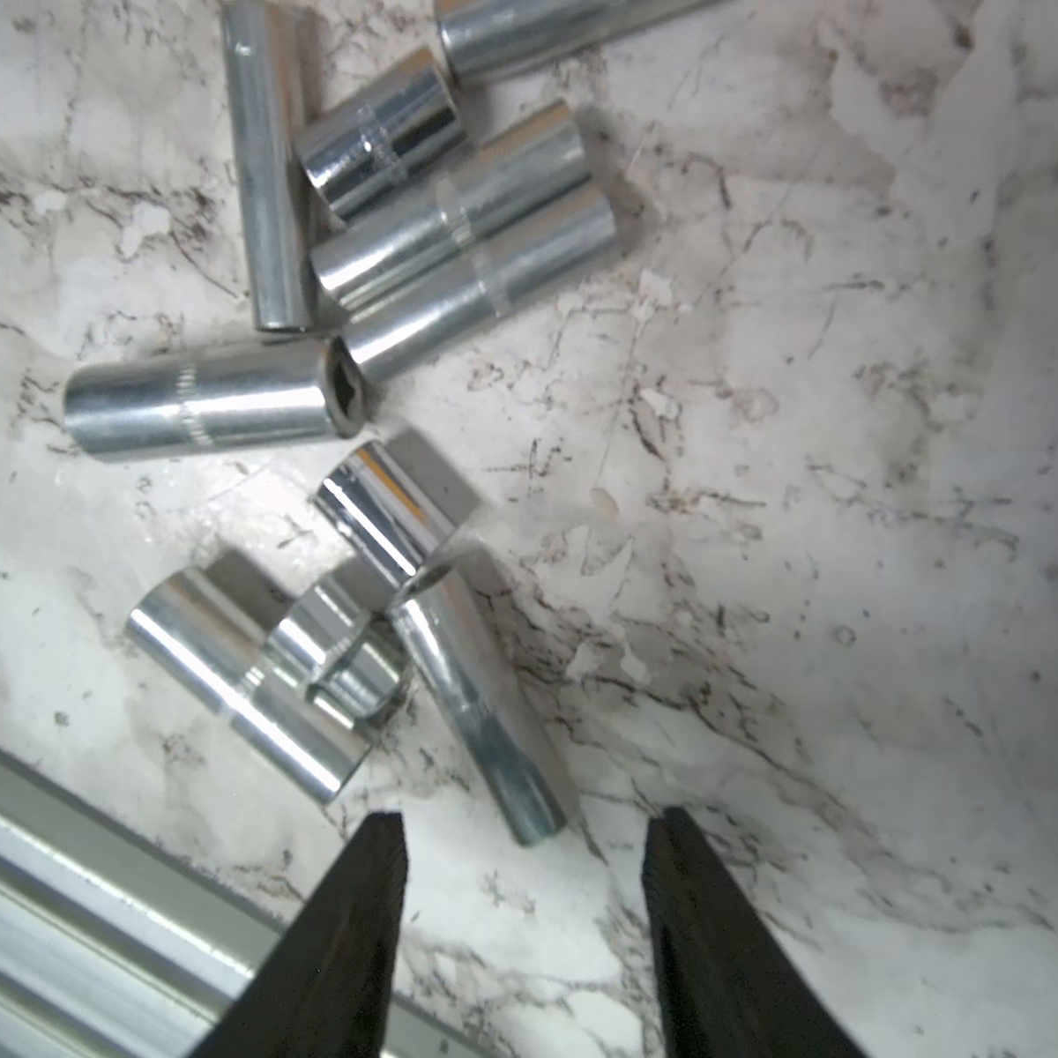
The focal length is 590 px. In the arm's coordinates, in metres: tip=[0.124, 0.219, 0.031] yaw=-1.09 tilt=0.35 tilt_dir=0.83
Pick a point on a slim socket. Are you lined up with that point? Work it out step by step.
Slim socket: pixel (478, 705)
Where the gripper would land: (540, 802)
Offset right in the picture ~ -0.011 m
Offset up in the picture ~ 0.017 m
Picture right, in the arm's axes = (cos(yaw), sin(yaw)) = (cos(-1.09), sin(-1.09)) = (0.462, -0.887)
Picture up, in the arm's axes = (-sin(yaw), cos(yaw)) = (0.887, 0.462)
Move = offset right * picture right + offset up * picture up = -0.011 * (0.462, -0.887) + 0.017 * (0.887, 0.462) = (0.010, 0.018) m
Goal = tip + move = (0.124, 0.219) + (0.010, 0.018) = (0.134, 0.237) m
Length of the move = sqrt(0.010**2 + 0.018**2) = 0.021 m
Lined up (within 0.02 m)? 0.021 >= 0.02, so no
